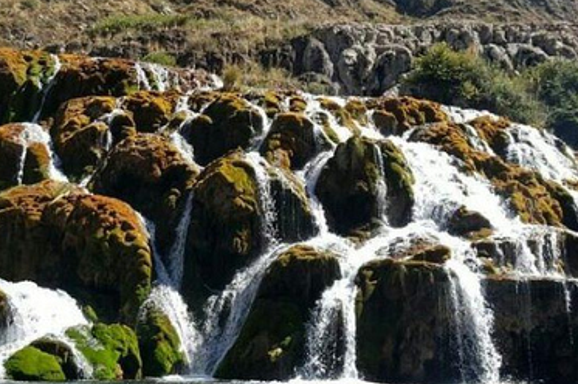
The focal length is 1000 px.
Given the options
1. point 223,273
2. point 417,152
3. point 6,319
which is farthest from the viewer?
point 417,152

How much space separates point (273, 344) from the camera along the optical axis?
3584cm

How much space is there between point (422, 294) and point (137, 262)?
1139 centimetres

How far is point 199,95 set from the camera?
5441cm

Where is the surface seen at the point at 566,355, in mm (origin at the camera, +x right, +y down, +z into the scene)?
(9876, 5815, 35389)

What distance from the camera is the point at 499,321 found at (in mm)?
35630

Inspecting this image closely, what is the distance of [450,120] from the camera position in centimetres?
5653

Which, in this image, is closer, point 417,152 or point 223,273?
point 223,273

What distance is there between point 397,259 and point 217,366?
773 centimetres

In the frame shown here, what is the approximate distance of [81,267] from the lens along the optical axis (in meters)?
39.3

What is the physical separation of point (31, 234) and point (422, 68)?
43299 mm

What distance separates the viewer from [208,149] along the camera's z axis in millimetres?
49189

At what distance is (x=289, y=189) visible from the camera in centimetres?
4268

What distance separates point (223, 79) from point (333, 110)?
16636mm

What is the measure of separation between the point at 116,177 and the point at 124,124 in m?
6.02

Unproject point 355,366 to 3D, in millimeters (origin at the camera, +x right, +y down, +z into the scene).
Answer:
(2392, 6237, 35789)

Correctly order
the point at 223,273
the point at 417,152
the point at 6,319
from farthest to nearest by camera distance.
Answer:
the point at 417,152 → the point at 223,273 → the point at 6,319

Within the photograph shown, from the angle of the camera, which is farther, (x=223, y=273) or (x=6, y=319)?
(x=223, y=273)

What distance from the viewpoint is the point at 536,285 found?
35.7 m

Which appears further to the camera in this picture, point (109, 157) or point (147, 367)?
point (109, 157)

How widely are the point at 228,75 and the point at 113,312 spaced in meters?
33.5

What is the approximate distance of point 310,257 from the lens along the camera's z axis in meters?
37.3

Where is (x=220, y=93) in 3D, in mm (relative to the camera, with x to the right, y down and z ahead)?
(-3657, -5292, 53475)
